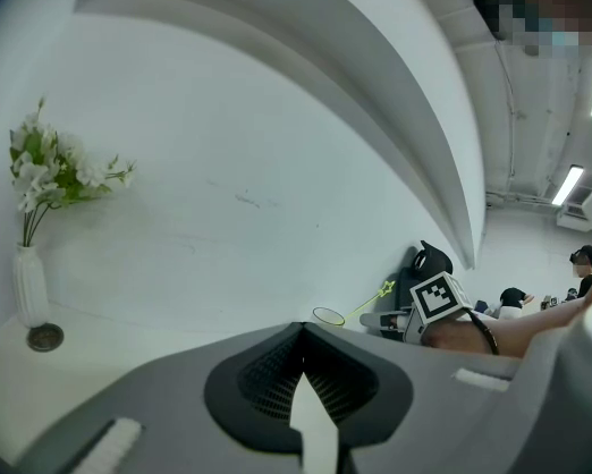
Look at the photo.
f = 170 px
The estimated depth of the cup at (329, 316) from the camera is 36.3 cm.
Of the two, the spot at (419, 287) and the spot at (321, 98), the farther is the spot at (321, 98).
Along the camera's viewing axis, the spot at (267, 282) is 35.7 cm out.
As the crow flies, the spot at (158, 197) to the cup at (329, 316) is 40.7 cm.
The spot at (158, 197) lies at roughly 23.1 cm from the camera.
